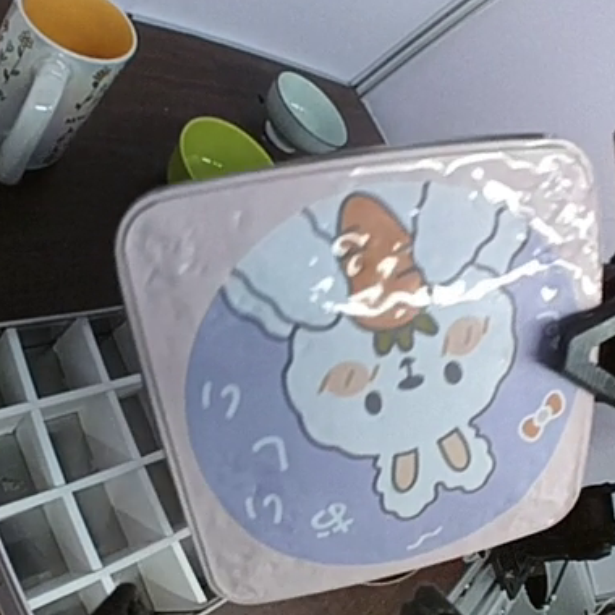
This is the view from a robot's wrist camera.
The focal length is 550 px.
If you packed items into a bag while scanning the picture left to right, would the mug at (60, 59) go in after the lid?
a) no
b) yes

a

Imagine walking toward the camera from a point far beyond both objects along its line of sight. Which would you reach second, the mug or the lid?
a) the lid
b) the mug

a

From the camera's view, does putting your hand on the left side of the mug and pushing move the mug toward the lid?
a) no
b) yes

b

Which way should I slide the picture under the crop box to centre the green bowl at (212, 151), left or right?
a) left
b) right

b

